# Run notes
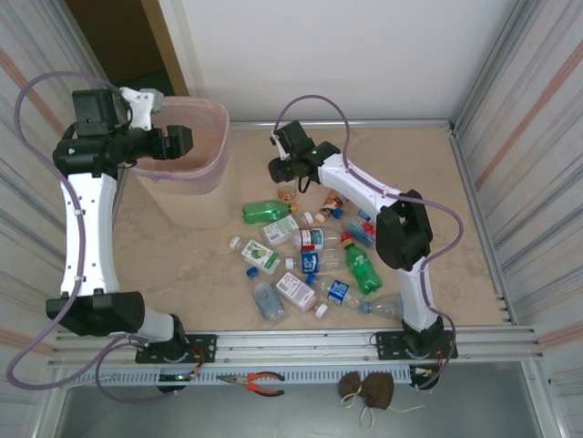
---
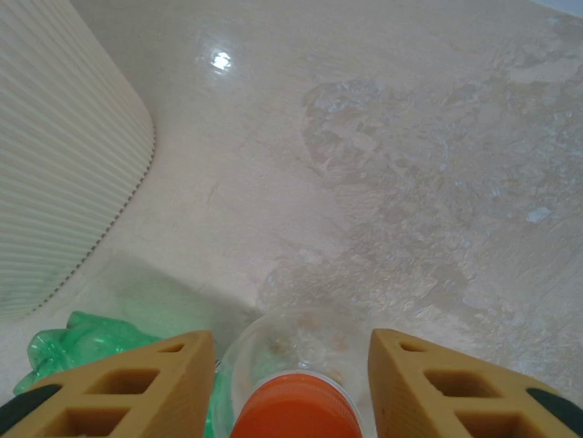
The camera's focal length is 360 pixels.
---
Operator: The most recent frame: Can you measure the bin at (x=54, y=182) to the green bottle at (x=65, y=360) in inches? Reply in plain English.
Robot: The real-world distance between the bin at (x=54, y=182) and the green bottle at (x=65, y=360) is approximately 3.6 in.
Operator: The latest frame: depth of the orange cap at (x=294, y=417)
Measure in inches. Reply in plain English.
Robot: The camera depth at the orange cap at (x=294, y=417) is 2.8 in.
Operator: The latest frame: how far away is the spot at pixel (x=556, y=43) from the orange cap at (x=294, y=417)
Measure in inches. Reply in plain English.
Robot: The straight-line distance between the orange cap at (x=294, y=417) and the spot at pixel (x=556, y=43) is 12.6 in.
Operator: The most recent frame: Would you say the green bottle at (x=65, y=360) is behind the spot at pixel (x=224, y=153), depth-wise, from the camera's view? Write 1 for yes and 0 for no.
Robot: 0
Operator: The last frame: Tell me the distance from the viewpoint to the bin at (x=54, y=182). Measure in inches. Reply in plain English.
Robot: Seen from the camera, the bin at (x=54, y=182) lies at a depth of 7.0 in.
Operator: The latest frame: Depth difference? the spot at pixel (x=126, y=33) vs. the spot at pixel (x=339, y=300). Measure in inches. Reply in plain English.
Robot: The spot at pixel (x=126, y=33) is more remote from the camera than the spot at pixel (x=339, y=300) by 2.4 in.
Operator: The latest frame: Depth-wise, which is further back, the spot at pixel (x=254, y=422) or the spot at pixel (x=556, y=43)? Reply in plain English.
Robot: Of the spot at pixel (x=254, y=422) and the spot at pixel (x=556, y=43), the more remote from the camera is the spot at pixel (x=556, y=43).
